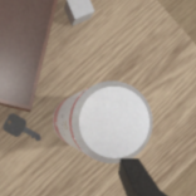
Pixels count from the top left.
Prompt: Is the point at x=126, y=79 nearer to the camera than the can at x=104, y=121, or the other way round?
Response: The can at x=104, y=121.

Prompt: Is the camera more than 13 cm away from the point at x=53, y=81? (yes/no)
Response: Yes.

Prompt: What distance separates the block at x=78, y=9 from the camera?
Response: ~29.6 cm.

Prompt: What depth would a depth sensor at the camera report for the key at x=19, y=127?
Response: ~28.9 cm.

